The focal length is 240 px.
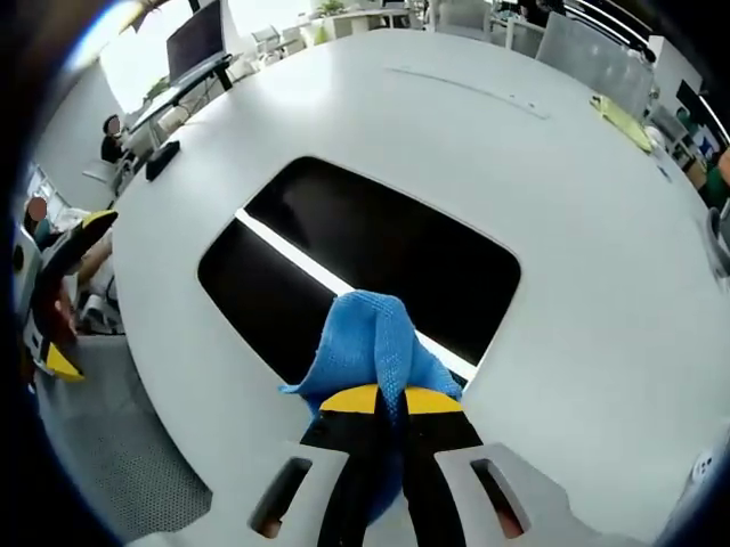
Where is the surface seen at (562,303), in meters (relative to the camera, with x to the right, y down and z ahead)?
(0.137, 0.019, 0.141)

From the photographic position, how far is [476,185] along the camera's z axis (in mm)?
187

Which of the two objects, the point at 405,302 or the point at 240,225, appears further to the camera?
the point at 240,225

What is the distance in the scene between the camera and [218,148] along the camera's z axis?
0.263 metres

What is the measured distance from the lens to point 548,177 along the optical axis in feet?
0.620

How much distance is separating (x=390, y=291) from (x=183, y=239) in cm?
23.3

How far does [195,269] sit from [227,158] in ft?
0.557

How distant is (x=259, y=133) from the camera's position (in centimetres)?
25.8

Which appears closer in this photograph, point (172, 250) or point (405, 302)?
point (405, 302)

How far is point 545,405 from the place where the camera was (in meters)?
0.116

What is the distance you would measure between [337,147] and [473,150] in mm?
141

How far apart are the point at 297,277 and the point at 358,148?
14.6 cm

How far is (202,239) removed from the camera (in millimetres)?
192

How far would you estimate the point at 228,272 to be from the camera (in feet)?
0.552

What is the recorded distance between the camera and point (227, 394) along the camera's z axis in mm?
135

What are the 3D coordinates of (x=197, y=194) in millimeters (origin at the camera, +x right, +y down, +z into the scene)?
(-226, -106, 224)

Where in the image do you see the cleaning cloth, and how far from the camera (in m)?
(371,348), 0.114 m

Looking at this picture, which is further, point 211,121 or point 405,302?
point 211,121
